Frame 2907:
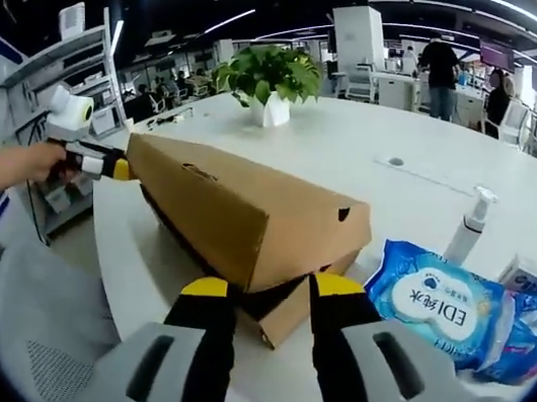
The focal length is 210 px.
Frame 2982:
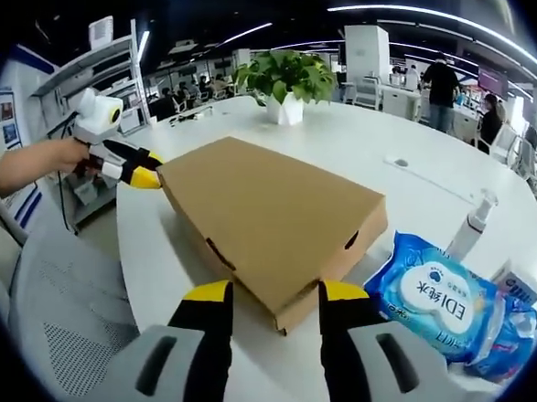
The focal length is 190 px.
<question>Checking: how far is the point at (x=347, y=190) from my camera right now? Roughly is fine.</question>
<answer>Around 16 cm</answer>
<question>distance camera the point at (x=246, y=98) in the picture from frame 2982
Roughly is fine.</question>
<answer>Around 148 cm</answer>
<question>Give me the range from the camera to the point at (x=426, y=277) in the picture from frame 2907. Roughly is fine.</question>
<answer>Around 17 cm</answer>
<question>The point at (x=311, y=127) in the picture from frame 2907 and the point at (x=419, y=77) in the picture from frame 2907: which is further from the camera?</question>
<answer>The point at (x=419, y=77) in the picture from frame 2907</answer>
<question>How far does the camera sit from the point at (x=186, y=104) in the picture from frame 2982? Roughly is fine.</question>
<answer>Around 457 cm</answer>
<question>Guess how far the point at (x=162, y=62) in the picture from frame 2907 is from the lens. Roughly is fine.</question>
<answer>Around 482 cm</answer>
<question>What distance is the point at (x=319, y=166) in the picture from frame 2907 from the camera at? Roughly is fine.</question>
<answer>Around 45 cm</answer>
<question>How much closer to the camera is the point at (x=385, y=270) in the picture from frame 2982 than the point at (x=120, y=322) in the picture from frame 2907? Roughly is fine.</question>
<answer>4 cm</answer>
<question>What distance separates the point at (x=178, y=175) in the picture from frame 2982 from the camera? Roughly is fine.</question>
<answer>Around 23 cm</answer>
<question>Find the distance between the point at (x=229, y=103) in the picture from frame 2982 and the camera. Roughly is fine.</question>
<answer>Around 134 cm</answer>
